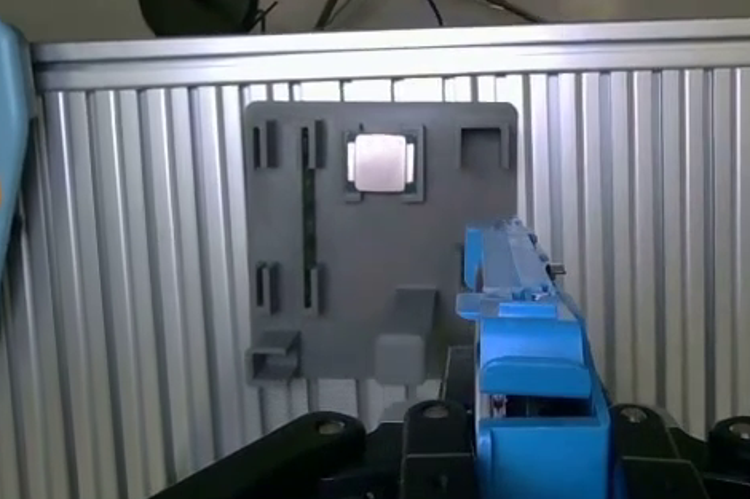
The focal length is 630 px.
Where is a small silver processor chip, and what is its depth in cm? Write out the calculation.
Position in the image: (380, 161)
Opposite edges: (348, 163), (410, 163)
Apparent size = 410 - 348 = 62 px
Real size ≈ 4.6 cm
Distance from the camera = focal length · real size / apparent size = 630 · 4.6 / 62 = 46.7 cm
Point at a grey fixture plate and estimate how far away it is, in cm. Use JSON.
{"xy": [319, 263], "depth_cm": 48.3}
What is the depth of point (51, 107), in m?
0.48
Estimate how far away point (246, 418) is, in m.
0.50
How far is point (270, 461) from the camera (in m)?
0.10
